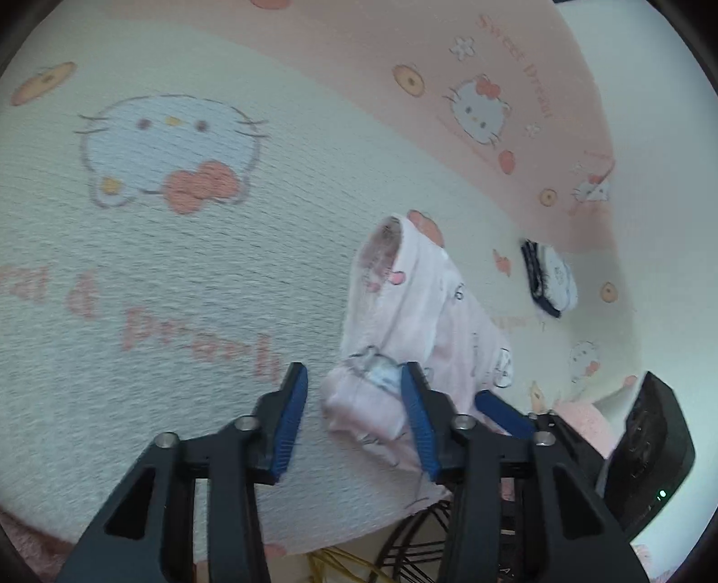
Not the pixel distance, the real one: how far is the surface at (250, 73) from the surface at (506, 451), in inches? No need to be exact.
Approximately 14 in.
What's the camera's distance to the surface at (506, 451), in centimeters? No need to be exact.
Looks like 7 cm.
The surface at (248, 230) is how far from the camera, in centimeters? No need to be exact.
Roughly 17 cm.
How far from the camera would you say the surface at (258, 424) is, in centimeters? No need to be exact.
About 7 cm.
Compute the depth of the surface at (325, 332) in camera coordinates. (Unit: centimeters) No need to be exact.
18 cm, roughly.
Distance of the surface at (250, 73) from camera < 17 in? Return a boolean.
true
